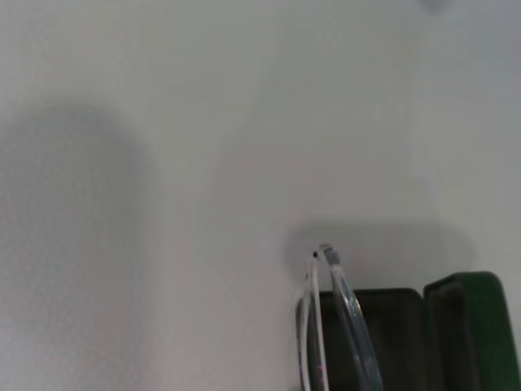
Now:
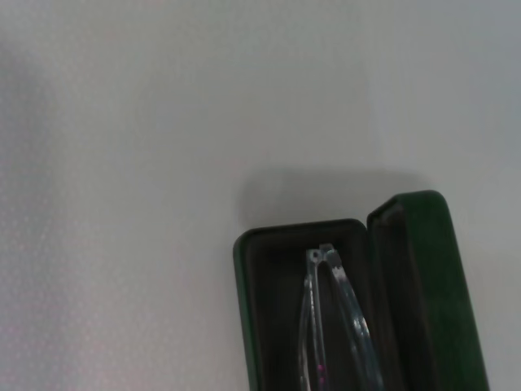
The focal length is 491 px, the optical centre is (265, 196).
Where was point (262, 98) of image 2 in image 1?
[330, 168]
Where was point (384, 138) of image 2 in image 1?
[443, 210]
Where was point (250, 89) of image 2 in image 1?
[319, 160]
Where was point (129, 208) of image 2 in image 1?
[207, 262]
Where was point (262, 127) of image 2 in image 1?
[328, 195]
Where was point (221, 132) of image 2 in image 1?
[292, 198]
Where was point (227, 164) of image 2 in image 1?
[295, 228]
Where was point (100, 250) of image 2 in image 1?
[180, 299]
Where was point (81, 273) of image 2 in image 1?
[163, 319]
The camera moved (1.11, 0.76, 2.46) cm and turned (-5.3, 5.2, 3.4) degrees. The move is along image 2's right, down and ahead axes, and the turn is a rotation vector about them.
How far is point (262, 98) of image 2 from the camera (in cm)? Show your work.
Match in image 1: (330, 168)
Lens distortion: small
Corrected for the turn = (330, 168) rotated by (5.3, -5.2, -3.4) degrees = (282, 120)
Parallax in y = 120 - 98 = 22 px
Pixels from centre = 120 - 196 = -76 px
Depth = (focal length * move down - pixels from centre * move ahead) / parallax = (491 * 0.76 - (-76) * 2.46) / 22 = (373.16 - (-186.96)) / 22 = 560.12 / 22 = 25.5 cm
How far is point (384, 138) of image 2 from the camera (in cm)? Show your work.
Match in image 1: (443, 210)
Lens distortion: small
Corrected for the turn = (443, 210) rotated by (5.3, -5.2, -3.4) degrees = (394, 156)
Parallax in y = 156 - 138 = 18 px
Pixels from centre = 156 - 196 = -40 px
Depth = (focal length * move down - pixels from centre * move ahead) / parallax = (491 * 0.76 - (-40) * 2.46) / 18 = (373.16 - (-98.4)) / 18 = 471.56 / 18 = 26.2 cm
